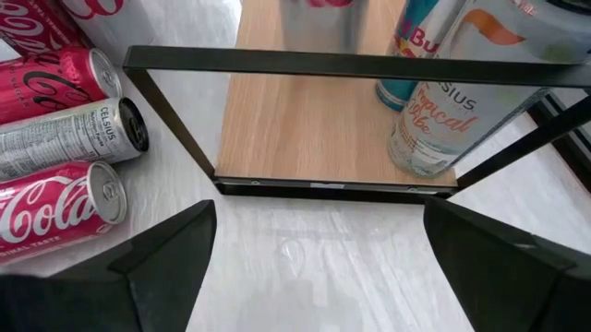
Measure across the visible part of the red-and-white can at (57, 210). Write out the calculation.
True size ≈ 6.1 cm
Edges: (44, 169), (68, 245)
Size in pixels = sqrt((68 - 44)^2 + (245 - 169)^2) = 80 px
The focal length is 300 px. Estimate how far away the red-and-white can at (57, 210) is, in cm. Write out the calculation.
Distance from the camera = focal length * true size / size in pixels = 300 * 6.1 / 80 = 22.9 cm
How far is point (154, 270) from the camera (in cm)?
6.7
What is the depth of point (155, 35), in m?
0.344
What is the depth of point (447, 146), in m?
0.187
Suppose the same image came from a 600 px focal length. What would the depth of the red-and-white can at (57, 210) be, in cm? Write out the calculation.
Distance from the camera = focal length * true size / size in pixels = 600 * 6.1 / 80 = 45.8 cm
